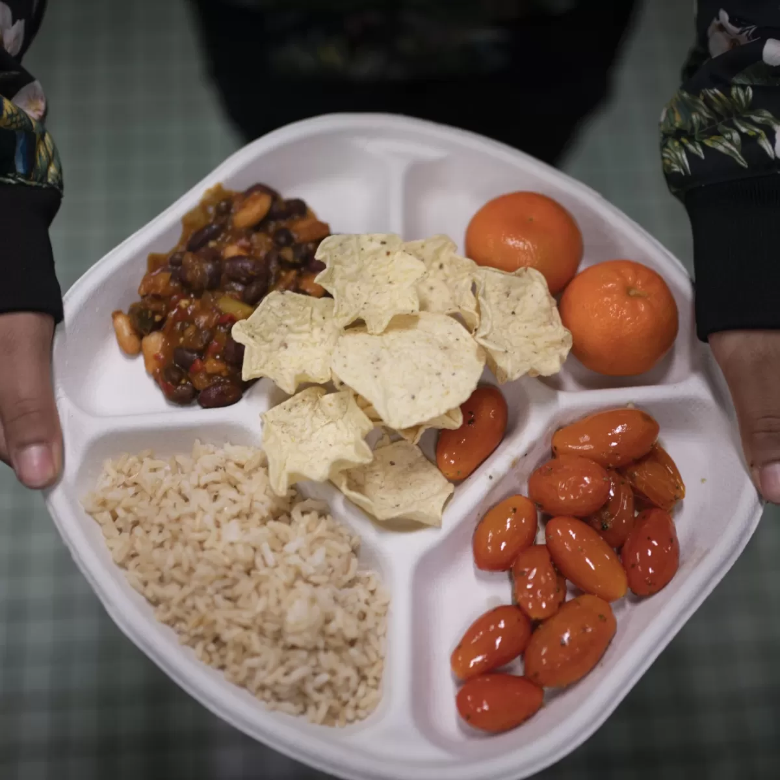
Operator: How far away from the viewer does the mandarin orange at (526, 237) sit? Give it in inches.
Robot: 18.4
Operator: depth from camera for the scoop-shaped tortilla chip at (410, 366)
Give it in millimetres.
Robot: 435
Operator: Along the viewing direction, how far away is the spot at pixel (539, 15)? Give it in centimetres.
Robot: 53.8
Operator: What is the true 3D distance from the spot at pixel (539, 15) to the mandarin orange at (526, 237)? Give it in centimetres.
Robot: 13.2
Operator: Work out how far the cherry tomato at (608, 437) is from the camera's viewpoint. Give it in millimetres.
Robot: 452
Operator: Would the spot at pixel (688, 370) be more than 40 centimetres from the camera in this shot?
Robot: yes
